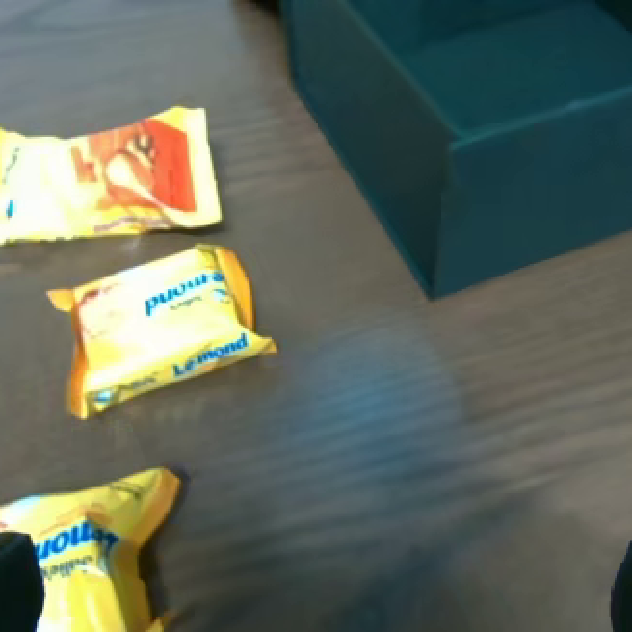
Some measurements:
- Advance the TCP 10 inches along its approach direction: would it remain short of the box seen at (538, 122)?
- No
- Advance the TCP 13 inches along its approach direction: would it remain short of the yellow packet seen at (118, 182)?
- No
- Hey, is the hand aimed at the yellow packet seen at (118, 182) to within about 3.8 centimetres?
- No
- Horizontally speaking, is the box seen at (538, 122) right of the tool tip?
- Yes
